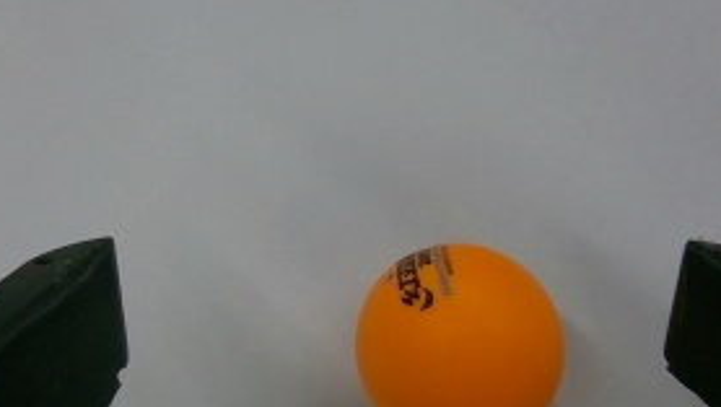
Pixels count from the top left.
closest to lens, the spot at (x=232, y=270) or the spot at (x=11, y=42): The spot at (x=232, y=270).
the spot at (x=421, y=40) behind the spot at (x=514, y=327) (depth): 93 millimeters.
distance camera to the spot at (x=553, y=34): 188 millimeters.
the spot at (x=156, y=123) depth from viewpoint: 173 millimeters.
